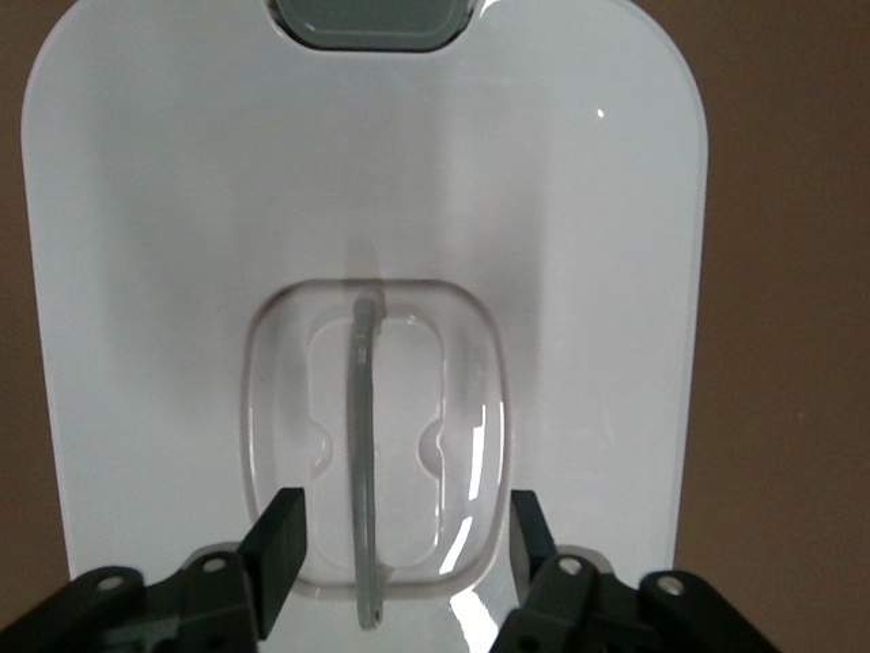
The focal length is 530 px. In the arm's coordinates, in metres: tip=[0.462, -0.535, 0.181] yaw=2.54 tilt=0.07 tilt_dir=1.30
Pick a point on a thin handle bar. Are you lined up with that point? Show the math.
Thin handle bar: at (360, 464)
Going straight down, the gripper lands at: (409, 486)
Offset right in the image ≈ -0.018 m
Offset up in the image ≈ 0.010 m
Image right, in the arm's axes = (cos(yaw), sin(yaw)) = (cos(2.54), sin(2.54)) = (-0.824, 0.566)
Image up, in the arm's axes = (-sin(yaw), cos(yaw)) = (-0.566, -0.824)
Move = offset right · image right + offset up · image up = -0.018 · (-0.824, 0.566) + 0.010 · (-0.566, -0.824) = (0.009, -0.018) m
New position = tip + move = (0.462, -0.535) + (0.009, -0.018) = (0.471, -0.553) m
Distance to move = √(0.009² + (-0.018)²) = 0.02012 m
Lined up (within 0.02 m)? 0.02012 ≥ 0.02, so no
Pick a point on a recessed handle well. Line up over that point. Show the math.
Recessed handle well: at (469, 410)
Going straight down, the gripper lands at: (409, 486)
Offset right in the image ≈ 0.023 m
Offset up in the image ≈ 0.029 m
Image right, in the arm's axes = (cos(yaw), sin(yaw)) = (cos(2.54), sin(2.54)) = (-0.824, 0.566)
Image up, in the arm's axes = (-sin(yaw), cos(yaw)) = (-0.566, -0.824)
Move = offset right · image right + offset up · image up = 0.023 · (-0.824, 0.566) + 0.029 · (-0.566, -0.824) = (-0.035, -0.011) m
New position = tip + move = (0.462, -0.535) + (-0.035, -0.011) = (0.427, -0.546) m
Distance to move = √((-0.035)² + (-0.011)²) = 0.037 m
Lined up already (within 0.02 m)? 0.037 ≥ 0.02, so no
